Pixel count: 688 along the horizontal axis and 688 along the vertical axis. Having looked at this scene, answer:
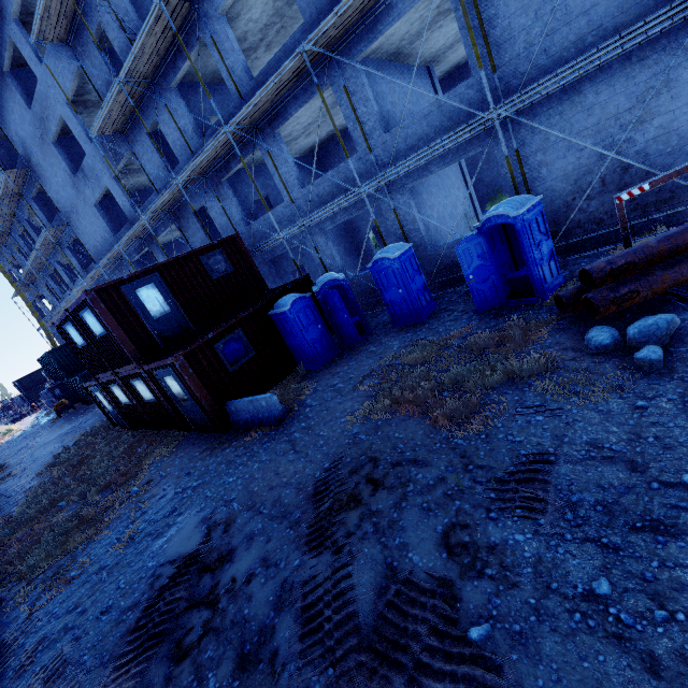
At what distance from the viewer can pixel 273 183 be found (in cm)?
1867

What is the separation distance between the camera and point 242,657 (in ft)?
13.4

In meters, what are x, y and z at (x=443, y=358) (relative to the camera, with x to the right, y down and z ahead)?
(2.26, 0.33, 7.80)

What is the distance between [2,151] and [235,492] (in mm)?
34436

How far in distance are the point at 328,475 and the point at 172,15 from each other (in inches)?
628

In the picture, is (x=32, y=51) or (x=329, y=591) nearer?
(x=329, y=591)

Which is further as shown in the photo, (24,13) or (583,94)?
(24,13)

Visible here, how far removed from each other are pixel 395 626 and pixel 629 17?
39.6 feet

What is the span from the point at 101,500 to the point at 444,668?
33.5 ft

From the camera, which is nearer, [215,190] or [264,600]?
[264,600]

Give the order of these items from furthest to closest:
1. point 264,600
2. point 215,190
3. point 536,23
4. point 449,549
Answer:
point 215,190
point 536,23
point 264,600
point 449,549

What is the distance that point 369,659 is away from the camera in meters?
3.33

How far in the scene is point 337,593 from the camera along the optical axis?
13.2ft

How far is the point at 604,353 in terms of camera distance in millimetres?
5605

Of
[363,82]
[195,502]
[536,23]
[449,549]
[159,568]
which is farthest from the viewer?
[363,82]

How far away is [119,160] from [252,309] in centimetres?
1488

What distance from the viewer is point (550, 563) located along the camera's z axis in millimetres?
3326

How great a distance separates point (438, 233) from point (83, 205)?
2357 cm

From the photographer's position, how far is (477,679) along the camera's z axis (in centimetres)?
286

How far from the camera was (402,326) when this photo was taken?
36.4ft

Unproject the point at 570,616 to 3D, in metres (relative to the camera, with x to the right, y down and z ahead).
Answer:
(1.92, 2.31, 2.92)

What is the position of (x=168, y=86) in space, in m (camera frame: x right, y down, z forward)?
(-7.44, -10.90, 14.57)

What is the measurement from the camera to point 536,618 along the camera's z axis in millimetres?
3006
